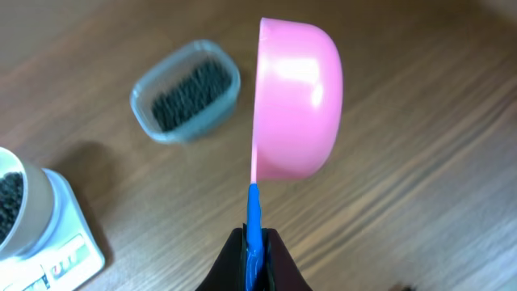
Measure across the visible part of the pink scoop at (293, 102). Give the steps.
True span: about 3.2 cm
Endpoints: (255, 100), (341, 105)
Span in pixels = sqrt((341 - 255)^2 + (105 - 100)^2) = 86 px
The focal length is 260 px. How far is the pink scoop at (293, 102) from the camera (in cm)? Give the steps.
Distance = focal length * true span / span in pixels = 260 * 3.2 / 86 = 9.7 cm
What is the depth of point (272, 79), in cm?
9.3
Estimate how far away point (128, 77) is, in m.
0.495
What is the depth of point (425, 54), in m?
0.418
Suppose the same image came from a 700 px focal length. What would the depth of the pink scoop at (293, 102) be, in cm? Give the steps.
Distance = focal length * true span / span in pixels = 700 * 3.2 / 86 = 26.0 cm
